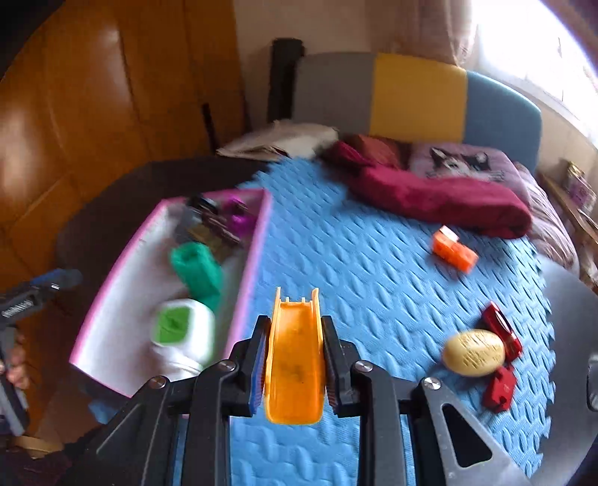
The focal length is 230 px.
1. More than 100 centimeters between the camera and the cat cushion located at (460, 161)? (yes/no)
no
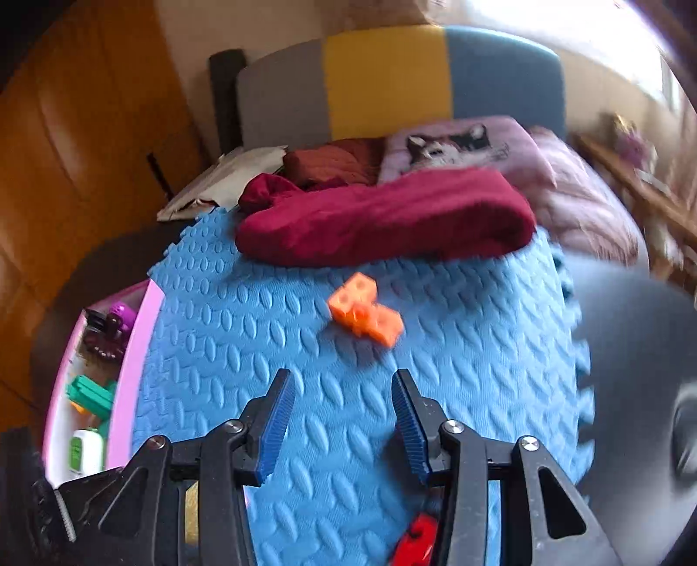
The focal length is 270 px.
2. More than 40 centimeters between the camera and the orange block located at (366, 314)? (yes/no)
no
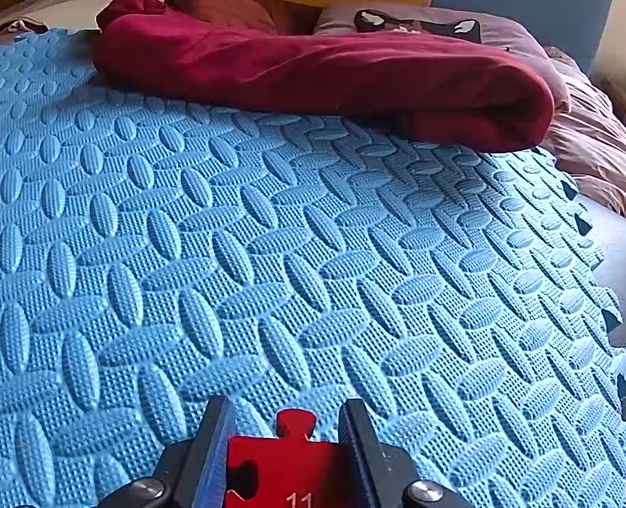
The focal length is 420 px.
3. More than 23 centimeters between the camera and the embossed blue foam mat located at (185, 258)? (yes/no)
no
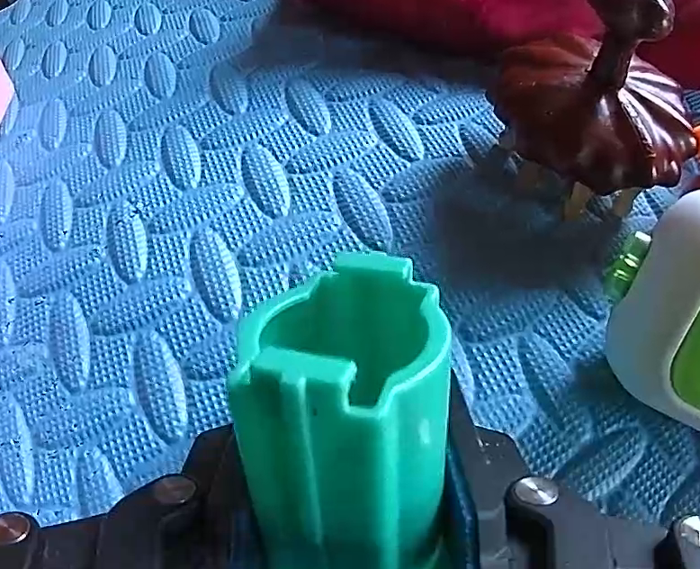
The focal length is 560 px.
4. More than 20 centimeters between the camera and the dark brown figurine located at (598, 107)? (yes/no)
no
